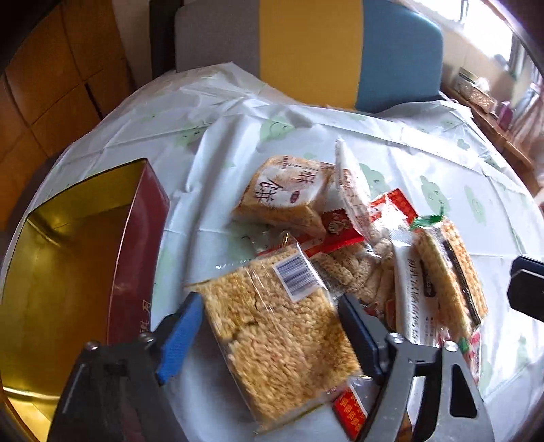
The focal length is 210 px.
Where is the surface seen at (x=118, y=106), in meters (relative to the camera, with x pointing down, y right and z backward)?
(-0.421, -0.488, -0.439)

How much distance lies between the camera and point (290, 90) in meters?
0.651

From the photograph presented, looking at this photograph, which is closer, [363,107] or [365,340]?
[365,340]

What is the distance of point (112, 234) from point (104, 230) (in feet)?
0.060

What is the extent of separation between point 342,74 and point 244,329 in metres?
0.843

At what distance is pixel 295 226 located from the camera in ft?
0.489

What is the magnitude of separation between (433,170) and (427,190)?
5.7cm

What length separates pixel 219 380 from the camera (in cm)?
10.9

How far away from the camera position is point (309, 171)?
169 millimetres

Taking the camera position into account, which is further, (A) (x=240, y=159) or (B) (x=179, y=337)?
(A) (x=240, y=159)

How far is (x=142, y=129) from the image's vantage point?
0.283 metres

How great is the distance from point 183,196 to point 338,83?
754 mm

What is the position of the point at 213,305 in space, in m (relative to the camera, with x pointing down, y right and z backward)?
(0.037, -0.030, -0.107)

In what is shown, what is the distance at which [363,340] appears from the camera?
2.87 inches

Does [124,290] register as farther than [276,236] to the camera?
No

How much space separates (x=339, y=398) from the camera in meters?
0.097

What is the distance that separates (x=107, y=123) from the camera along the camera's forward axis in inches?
13.91
